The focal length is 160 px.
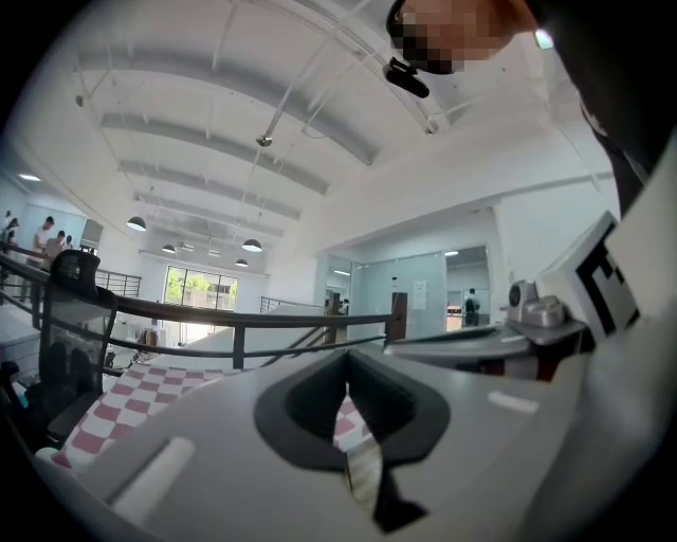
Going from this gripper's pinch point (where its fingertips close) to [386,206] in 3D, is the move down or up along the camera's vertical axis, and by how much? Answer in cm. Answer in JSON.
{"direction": "up", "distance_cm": 100.2}

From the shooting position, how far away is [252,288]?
17.832ft

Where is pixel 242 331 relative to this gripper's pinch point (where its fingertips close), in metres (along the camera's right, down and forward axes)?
(-0.550, 0.286, 0.655)

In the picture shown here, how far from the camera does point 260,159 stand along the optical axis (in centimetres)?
262.1

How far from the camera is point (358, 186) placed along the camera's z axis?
9.321 feet

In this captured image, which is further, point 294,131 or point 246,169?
point 246,169

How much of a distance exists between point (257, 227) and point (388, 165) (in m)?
4.54

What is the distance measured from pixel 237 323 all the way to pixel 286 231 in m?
5.17

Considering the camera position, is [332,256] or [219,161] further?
[332,256]

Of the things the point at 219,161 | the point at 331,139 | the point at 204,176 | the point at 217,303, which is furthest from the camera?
the point at 217,303

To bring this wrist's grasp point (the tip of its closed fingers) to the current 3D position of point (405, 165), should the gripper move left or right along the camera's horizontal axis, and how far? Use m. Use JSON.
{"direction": "right", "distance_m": 0.944}

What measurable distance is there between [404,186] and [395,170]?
0.41 meters

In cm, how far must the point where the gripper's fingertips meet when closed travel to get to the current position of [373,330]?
454.7

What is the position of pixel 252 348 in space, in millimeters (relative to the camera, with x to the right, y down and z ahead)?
(-1228, 1083, 1904)

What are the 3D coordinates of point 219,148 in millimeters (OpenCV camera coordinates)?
(-2284, -2274, 2121)

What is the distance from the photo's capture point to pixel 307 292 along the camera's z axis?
13.069 ft

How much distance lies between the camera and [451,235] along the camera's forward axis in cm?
304.8

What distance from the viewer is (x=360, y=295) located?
4.87m

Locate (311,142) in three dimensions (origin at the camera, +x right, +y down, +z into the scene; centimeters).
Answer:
(-52.9, -224.5, 234.6)

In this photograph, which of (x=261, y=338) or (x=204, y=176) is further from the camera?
(x=204, y=176)

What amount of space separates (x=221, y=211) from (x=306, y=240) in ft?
9.76

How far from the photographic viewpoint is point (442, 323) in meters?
2.99

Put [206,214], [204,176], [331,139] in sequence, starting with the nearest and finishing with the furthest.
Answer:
[331,139]
[204,176]
[206,214]

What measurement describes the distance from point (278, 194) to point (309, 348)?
4.00 metres

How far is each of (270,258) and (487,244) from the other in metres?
6.85

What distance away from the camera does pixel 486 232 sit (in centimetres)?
250.3

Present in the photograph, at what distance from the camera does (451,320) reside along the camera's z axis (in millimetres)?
3216
